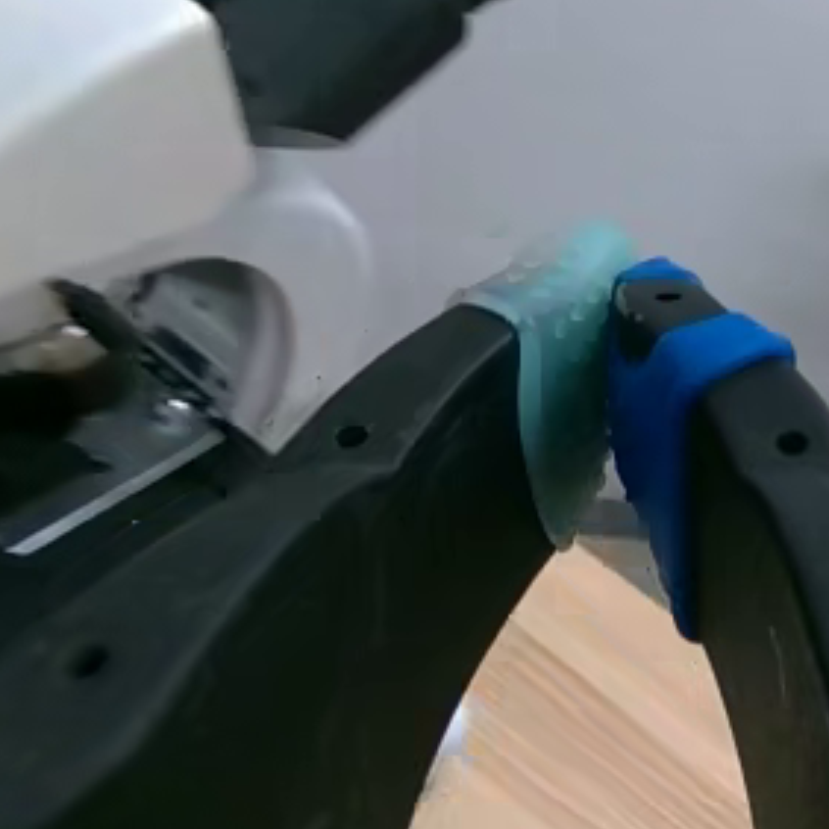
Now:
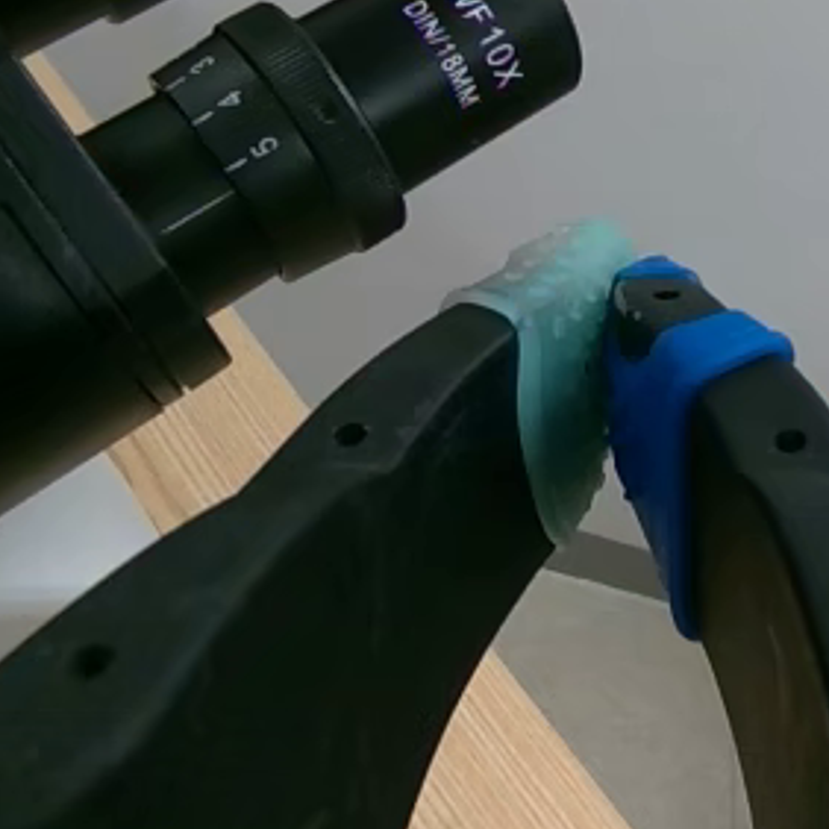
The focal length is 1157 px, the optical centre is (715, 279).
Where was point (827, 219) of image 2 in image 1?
[597, 148]
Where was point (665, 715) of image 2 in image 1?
hidden
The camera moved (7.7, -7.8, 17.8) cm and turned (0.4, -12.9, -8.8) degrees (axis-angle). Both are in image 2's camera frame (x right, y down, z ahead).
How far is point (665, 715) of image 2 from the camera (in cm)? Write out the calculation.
In image 1: hidden, so can't triangulate
Depth ≈ 148.0 cm
